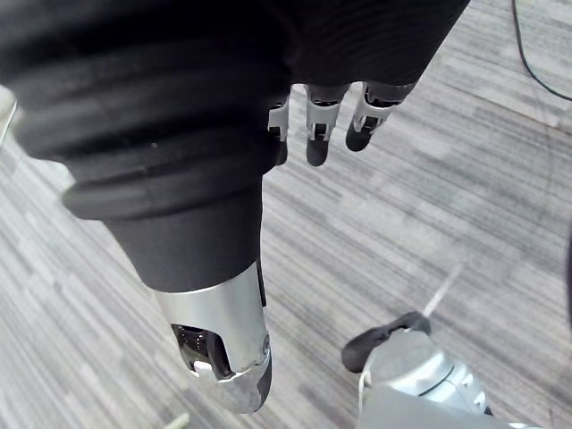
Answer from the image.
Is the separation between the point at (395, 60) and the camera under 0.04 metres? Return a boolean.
False
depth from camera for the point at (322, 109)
About 0.152 metres.
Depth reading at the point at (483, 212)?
Depth: 0.533 metres.
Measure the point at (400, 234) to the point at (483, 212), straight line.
approx 0.158 metres
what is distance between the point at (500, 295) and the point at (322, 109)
That's roughly 0.559 metres.
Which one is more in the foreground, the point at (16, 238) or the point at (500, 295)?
The point at (500, 295).
